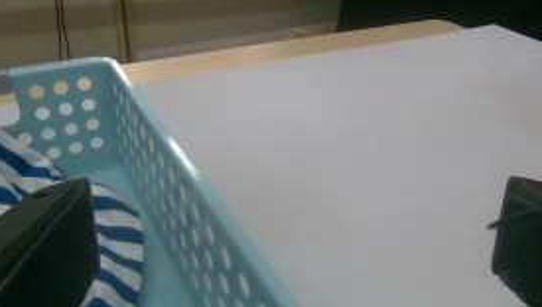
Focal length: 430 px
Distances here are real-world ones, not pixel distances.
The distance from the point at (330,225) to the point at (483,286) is 3.9 inches.
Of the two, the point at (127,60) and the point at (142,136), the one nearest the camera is the point at (142,136).
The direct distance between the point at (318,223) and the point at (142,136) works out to 5.2 inches.
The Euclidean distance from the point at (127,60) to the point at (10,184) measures 55.0 inches.
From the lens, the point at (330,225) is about 11.6 inches away.
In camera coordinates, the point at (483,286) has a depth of 10.4 inches.
